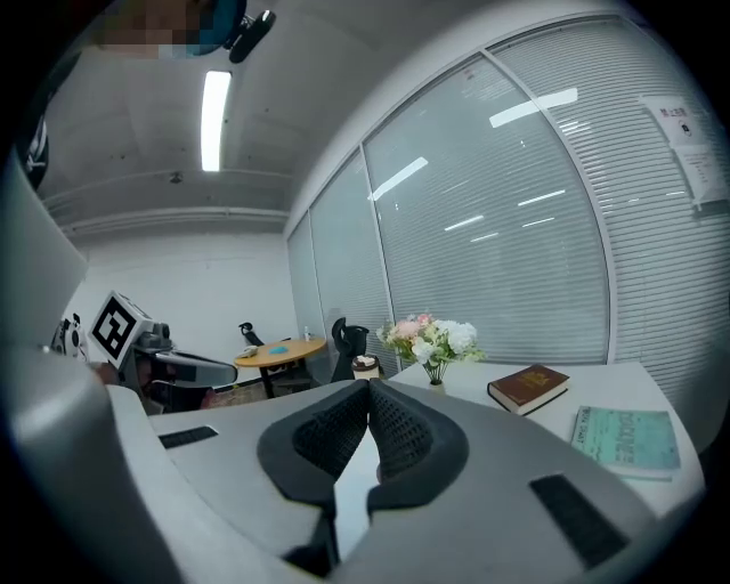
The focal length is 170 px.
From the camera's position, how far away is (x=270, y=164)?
241.3cm

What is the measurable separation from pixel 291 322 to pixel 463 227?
297.6cm

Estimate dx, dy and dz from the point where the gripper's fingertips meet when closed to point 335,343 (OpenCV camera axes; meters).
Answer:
(-0.143, 0.200, 0.706)

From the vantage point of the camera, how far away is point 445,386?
0.60 meters

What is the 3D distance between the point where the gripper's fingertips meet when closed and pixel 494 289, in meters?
0.81

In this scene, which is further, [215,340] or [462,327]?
[215,340]

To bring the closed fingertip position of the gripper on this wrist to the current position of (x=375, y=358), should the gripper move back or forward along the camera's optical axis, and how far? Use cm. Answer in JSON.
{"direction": "forward", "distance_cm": 43.6}

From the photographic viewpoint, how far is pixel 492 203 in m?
0.62

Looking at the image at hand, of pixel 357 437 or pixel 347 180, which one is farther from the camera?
pixel 347 180

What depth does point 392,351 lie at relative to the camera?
1.18m

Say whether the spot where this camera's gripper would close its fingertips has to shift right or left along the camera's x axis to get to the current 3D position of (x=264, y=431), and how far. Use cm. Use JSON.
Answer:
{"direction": "left", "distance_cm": 3.0}

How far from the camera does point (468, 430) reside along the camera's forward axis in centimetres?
4.6

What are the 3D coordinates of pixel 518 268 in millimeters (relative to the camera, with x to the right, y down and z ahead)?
(635, -98, 581)

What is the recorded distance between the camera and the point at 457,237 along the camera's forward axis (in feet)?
2.54

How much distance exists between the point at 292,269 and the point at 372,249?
2.09 metres

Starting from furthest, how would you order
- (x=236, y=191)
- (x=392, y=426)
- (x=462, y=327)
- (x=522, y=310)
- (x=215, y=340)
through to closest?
(x=236, y=191) → (x=215, y=340) → (x=522, y=310) → (x=462, y=327) → (x=392, y=426)

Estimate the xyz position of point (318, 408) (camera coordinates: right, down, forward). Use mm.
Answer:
(-21, 52, 67)

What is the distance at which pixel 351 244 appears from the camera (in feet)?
4.74

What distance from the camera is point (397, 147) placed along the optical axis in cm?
96.0

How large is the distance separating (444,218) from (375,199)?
0.58 m

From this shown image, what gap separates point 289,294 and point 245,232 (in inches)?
57.00

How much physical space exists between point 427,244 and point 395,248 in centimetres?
23.5

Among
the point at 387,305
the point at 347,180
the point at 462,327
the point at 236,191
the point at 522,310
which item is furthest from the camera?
the point at 236,191

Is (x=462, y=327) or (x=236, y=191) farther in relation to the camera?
(x=236, y=191)

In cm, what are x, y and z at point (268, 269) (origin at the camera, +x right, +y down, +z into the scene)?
(-177.5, -40.3, 286.2)

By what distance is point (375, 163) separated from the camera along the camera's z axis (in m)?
1.13

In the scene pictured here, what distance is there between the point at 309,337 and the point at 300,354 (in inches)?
22.11
